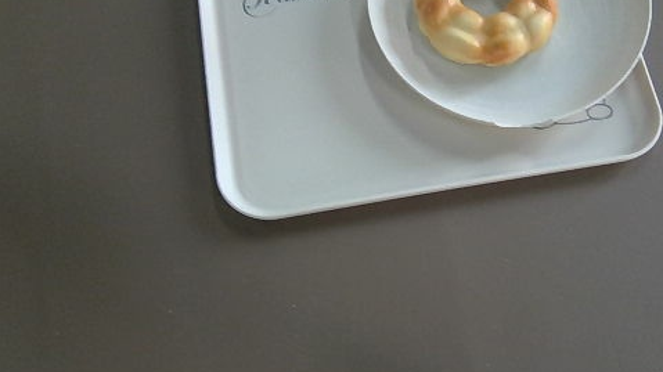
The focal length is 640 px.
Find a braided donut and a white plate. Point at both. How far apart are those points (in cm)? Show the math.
Braided donut: pixel (469, 38), depth ≈ 43.8 cm
White plate: pixel (593, 49), depth ≈ 46.1 cm
Offset in the image plane ≈ 9.0 cm
Depth offset = 46.1 - 43.8 = 2.3 cm
Total distance = √(offset in the image plane² + depth offset²) = √(9.0² + 2.3²) = 9.3 cm
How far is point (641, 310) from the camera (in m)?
0.412
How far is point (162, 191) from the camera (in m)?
0.427
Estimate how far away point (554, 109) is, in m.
0.440
